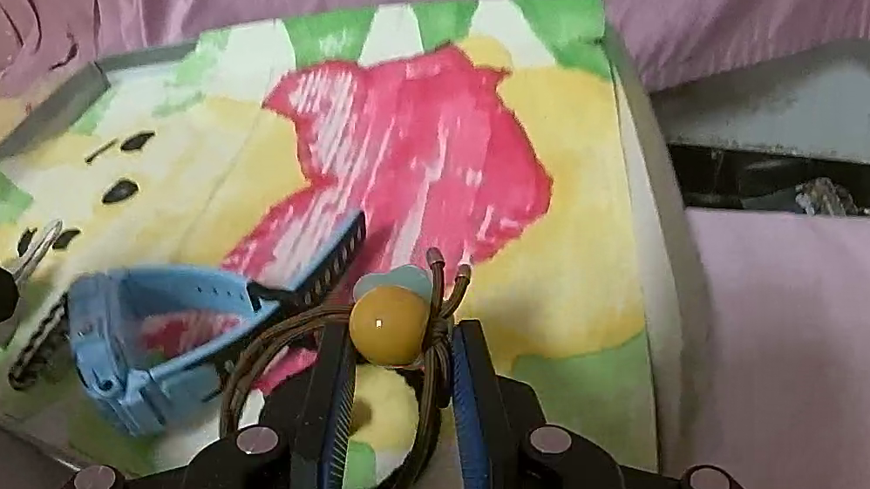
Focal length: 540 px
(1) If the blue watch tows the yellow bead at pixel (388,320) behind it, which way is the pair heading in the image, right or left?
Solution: left
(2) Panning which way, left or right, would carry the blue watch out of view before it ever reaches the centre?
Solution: right
